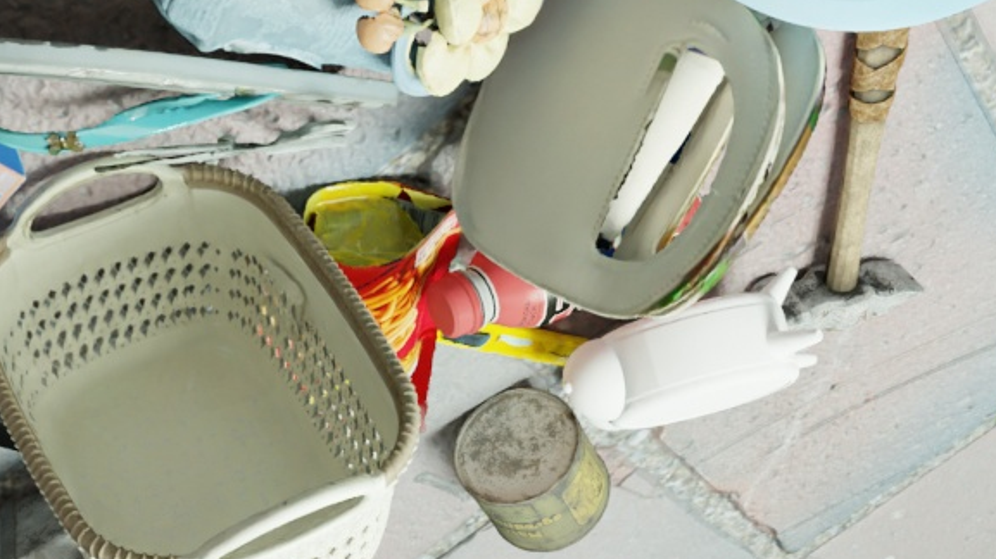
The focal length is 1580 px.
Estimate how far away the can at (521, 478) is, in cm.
108.0
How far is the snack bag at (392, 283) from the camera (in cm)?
95.9
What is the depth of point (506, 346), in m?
1.024
